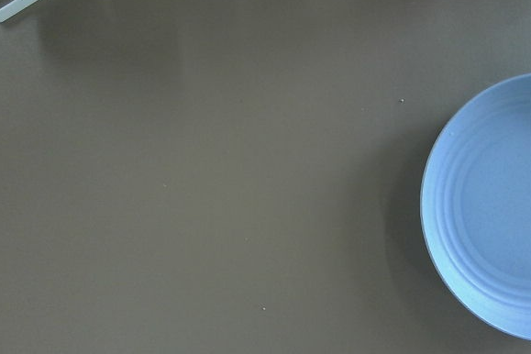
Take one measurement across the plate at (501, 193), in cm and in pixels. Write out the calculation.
Actual span ≈ 20.8 cm
Edges: (501, 82), (501, 329)
Apparent span = 329 − 82 = 247 px
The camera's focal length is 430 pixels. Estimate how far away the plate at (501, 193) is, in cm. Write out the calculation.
Depth = focal length × actual span ÷ apparent span = 430 × 20.8 ÷ 247 = 36.2 cm
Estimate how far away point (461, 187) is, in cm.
37.8
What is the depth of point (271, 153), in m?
0.379
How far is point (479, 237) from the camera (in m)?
0.377
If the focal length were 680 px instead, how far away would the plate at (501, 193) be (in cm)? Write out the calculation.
Depth = focal length × actual span ÷ apparent span = 680 × 20.8 ÷ 247 = 57.3 cm
